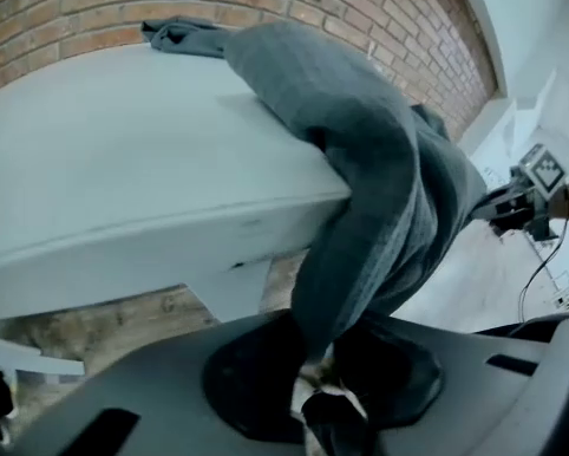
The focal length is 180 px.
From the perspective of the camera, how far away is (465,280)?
88.4 centimetres

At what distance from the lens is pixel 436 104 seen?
71.6 centimetres

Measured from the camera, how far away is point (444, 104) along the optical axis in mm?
725

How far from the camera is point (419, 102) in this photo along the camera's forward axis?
2.234ft

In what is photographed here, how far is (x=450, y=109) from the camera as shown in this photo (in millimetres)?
769

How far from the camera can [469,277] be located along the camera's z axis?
2.865 feet

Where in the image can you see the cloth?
(371,170)

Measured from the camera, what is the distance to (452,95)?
66.6 cm

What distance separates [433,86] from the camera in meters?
0.606
